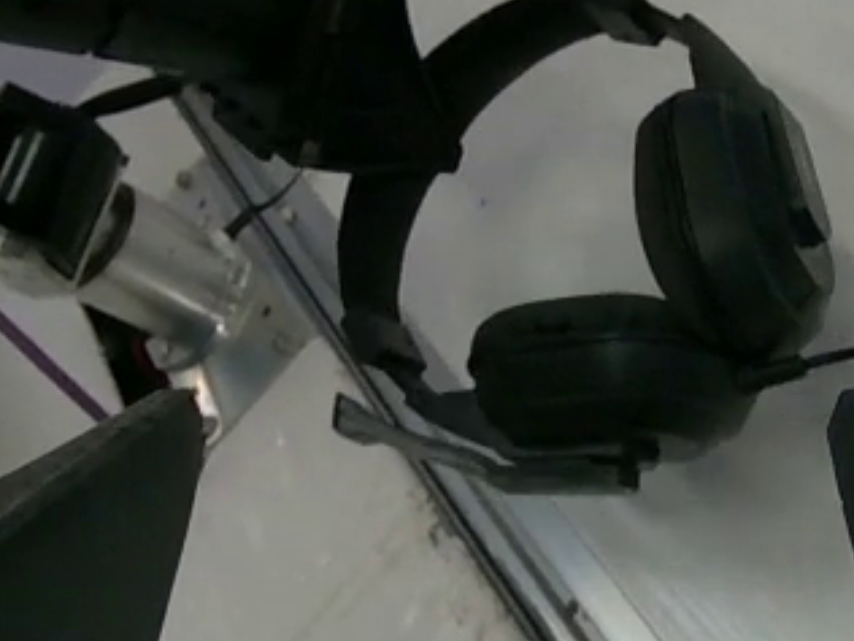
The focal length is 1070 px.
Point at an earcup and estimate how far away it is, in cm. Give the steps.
Pixel: (587, 369)
Endpoints: (471, 360), (735, 384)
Size in the image = sqrt((735 - 471)**2 + (384 - 360)**2) = 265 px
Physical size ~ 8.3 cm
Distance = focal length * physical size / size in the image = 1070 * 8.3 / 265 = 33.5 cm
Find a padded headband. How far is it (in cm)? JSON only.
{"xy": [517, 36], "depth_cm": 40.8}
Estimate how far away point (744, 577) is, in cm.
36.8
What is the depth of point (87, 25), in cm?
30.9
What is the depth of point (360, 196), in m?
0.413
